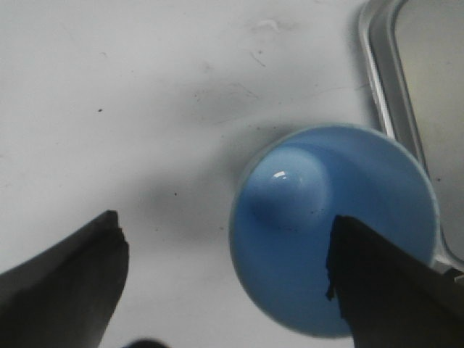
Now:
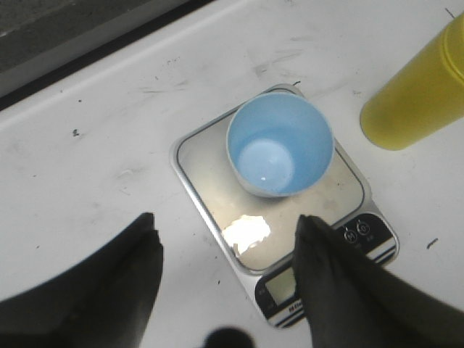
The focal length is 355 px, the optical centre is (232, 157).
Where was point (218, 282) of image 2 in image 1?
hidden
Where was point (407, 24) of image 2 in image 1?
out of view
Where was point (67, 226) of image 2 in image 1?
[153, 89]
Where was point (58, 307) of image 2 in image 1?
on the gripper
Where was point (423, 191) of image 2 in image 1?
out of view
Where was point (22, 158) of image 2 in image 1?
out of view
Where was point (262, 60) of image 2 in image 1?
out of view
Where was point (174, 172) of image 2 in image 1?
[346, 49]
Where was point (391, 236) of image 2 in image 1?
out of view
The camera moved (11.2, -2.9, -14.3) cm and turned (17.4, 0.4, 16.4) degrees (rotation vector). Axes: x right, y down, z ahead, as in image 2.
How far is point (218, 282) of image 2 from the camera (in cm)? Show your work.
Match in image 1: hidden, so can't triangulate
Depth: about 33.5 cm
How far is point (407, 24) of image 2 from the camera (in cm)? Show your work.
Match in image 1: out of view, so can't triangulate
Depth: about 41.8 cm
